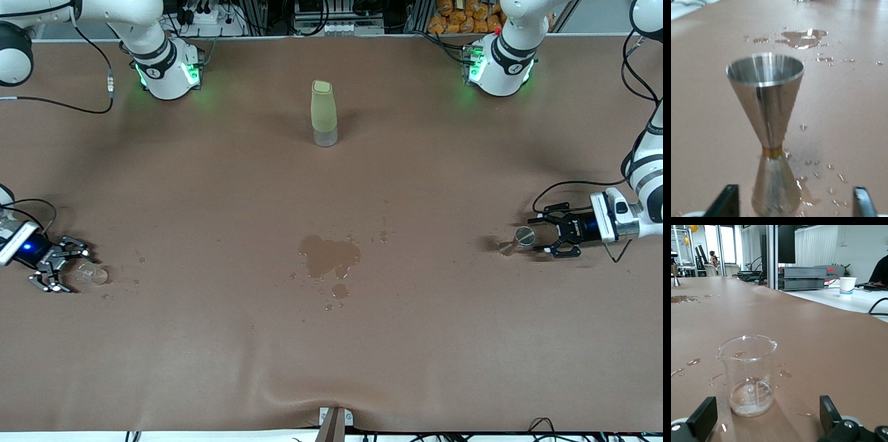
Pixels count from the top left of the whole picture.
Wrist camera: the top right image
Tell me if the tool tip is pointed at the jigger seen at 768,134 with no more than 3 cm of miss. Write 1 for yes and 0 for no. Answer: 0
